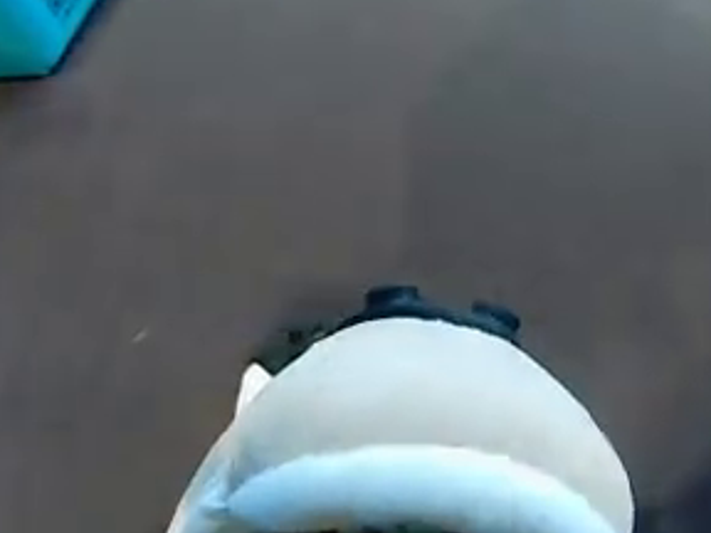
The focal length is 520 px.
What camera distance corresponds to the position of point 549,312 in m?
0.165

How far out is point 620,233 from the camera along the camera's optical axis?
17.3 centimetres

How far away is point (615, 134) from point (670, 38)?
0.258 feet

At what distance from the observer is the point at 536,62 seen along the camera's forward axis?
192 millimetres

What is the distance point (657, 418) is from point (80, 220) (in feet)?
0.722

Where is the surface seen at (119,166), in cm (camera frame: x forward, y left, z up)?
(17.9, 8.8, 4.0)

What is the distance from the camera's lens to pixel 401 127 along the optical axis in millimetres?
182

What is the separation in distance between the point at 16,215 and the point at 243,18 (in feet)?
0.392

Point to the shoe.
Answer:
(430, 475)

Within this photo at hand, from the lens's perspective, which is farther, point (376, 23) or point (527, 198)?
point (376, 23)

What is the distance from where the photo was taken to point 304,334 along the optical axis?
16.2 cm

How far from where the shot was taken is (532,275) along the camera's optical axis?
0.168m

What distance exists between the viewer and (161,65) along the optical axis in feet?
0.628

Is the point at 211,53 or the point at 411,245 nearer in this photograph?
the point at 411,245

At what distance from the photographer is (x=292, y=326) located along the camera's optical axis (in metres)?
0.163

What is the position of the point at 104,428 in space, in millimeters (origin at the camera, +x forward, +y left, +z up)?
(154, 85, -50)

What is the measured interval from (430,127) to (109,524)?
0.582 feet
